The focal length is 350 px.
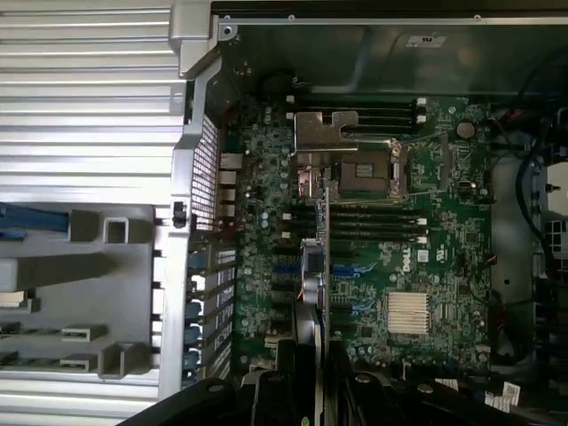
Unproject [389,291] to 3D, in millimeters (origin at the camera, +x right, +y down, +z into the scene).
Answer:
(119, 83, 390)

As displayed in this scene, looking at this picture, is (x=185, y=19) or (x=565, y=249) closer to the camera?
(x=185, y=19)

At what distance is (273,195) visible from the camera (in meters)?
0.405

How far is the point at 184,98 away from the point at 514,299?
40.3 cm

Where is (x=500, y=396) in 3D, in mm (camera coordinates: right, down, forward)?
(210, 173, 334)

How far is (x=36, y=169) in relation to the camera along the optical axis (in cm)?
45.6

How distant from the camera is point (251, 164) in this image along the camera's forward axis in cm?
41.0

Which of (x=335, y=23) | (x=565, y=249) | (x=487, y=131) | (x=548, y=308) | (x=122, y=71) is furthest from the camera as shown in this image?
(x=122, y=71)

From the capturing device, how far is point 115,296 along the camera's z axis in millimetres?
426

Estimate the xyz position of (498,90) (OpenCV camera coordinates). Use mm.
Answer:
(242, -142, 388)

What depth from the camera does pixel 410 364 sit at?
381 mm

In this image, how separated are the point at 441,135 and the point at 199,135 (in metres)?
0.279

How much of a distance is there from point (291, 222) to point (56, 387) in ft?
1.174

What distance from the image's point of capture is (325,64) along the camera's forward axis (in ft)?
1.149

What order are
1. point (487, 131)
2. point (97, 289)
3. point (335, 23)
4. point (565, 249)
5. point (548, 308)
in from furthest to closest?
point (97, 289) > point (487, 131) > point (565, 249) > point (548, 308) > point (335, 23)

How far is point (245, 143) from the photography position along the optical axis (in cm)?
41.3

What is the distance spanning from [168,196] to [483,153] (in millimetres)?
379

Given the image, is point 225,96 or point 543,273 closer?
point 225,96

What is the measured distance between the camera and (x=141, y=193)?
0.441 meters

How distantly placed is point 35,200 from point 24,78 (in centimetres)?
16.8

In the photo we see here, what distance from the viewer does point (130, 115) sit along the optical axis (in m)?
0.451

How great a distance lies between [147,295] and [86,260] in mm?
80
